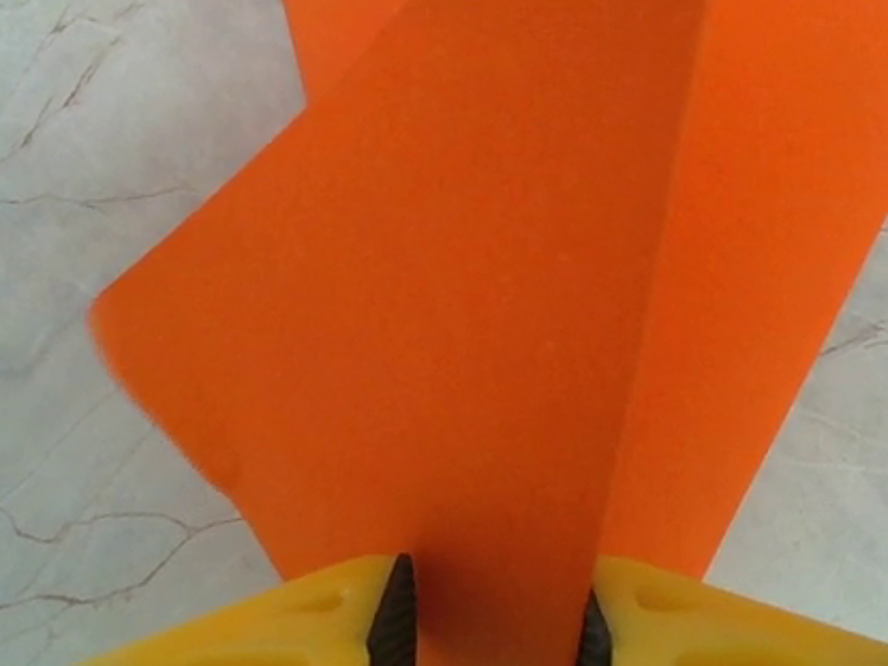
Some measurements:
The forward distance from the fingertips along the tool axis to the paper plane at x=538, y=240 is 10 millimeters.
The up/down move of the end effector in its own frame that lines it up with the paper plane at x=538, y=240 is 39 millimeters up.
